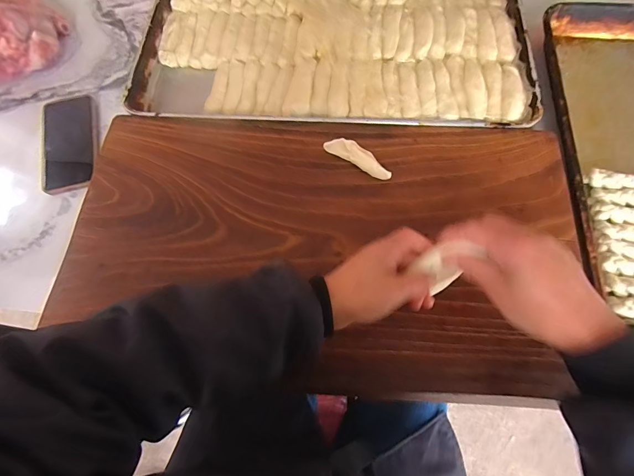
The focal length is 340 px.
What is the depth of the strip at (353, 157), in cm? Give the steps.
Edges: (326, 142), (391, 177)
Actual span: about 9.5 cm
Span in the image = sqrt((391 - 326)^2 + (177 - 142)^2) = 74 px
Depth = focal length * actual span / span in the image = 340 * 9.5 / 74 = 43.6 cm
